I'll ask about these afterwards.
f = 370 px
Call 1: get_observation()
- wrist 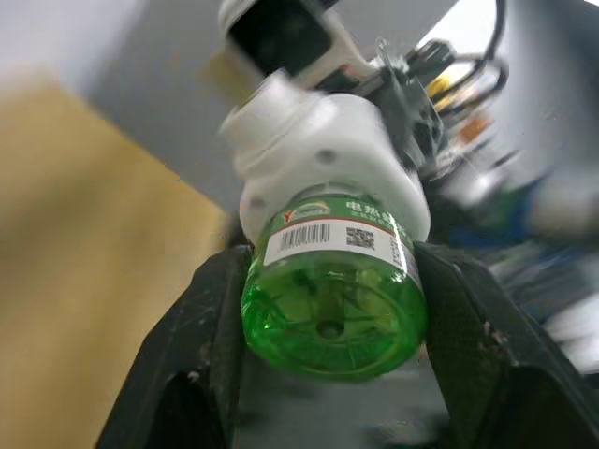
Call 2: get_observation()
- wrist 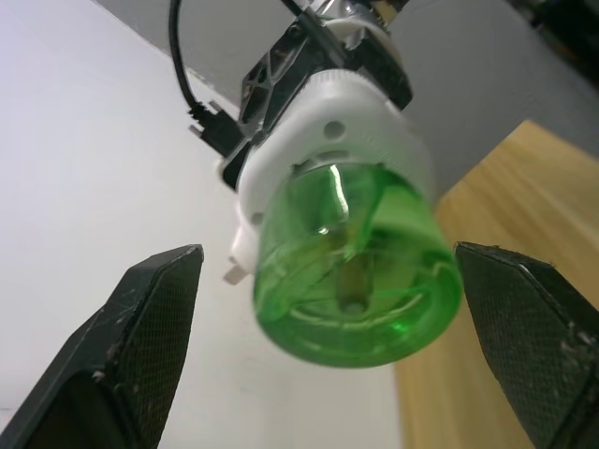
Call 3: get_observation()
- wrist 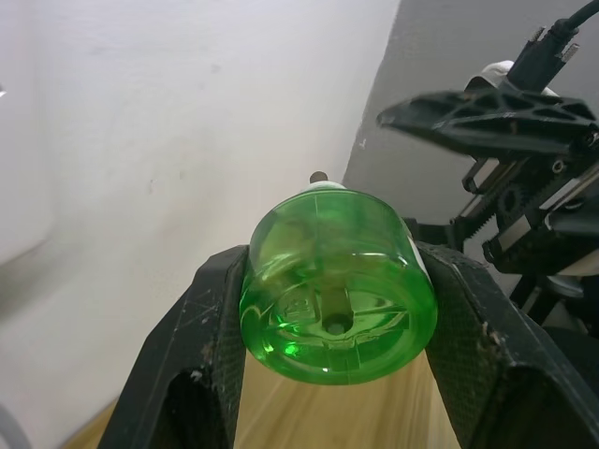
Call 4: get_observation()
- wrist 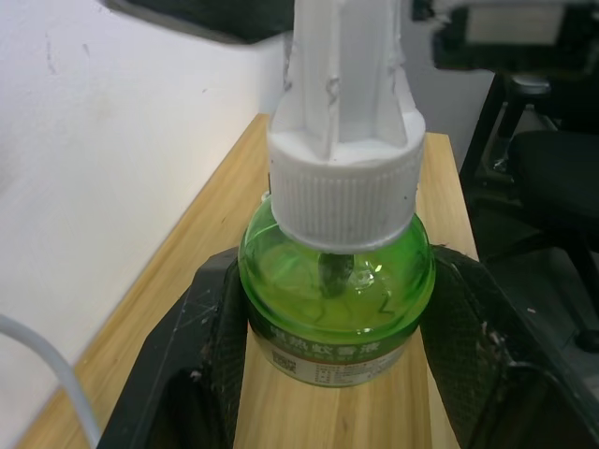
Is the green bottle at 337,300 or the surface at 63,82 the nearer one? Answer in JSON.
{"answer": "green bottle at 337,300"}

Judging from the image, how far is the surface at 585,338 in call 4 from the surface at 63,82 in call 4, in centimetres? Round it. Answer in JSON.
{"answer_cm": 112}

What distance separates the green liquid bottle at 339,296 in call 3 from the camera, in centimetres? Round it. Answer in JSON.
{"answer_cm": 8}

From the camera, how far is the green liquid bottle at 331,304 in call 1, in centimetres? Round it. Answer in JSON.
{"answer_cm": 8}

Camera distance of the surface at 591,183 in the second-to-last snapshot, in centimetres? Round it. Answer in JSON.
{"answer_cm": 13}

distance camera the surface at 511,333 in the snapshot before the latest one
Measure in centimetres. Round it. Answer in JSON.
{"answer_cm": 6}

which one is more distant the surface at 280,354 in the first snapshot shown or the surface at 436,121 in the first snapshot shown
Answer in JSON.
{"answer": "surface at 436,121 in the first snapshot shown"}

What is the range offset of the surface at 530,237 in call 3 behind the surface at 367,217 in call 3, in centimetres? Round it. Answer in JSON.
{"answer_cm": 6}

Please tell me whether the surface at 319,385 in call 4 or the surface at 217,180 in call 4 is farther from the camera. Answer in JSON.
{"answer": "surface at 217,180 in call 4"}

